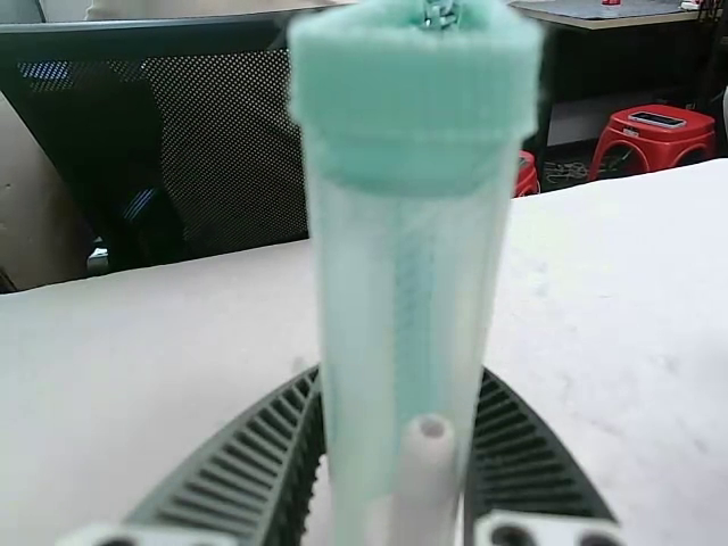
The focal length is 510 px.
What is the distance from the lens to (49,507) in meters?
0.261

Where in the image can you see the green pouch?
[410,228]

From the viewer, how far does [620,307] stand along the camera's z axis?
0.381m

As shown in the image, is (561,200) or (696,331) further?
(561,200)

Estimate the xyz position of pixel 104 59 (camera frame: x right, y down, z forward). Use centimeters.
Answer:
(-22.7, -18.9, 44.8)

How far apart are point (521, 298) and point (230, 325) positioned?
0.726 feet

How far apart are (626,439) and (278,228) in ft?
1.633

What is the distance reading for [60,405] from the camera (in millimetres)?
322

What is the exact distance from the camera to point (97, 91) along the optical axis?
0.483m

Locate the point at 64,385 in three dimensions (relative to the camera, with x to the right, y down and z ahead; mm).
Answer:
(-198, 70, 338)

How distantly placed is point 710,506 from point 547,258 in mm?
237

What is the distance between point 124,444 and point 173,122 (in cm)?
35.8

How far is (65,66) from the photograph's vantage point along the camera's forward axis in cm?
44.8

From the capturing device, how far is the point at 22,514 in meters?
0.259

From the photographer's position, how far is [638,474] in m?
0.264

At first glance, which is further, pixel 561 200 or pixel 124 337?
pixel 561 200

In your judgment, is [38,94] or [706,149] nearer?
[38,94]

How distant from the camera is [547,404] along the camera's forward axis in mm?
309
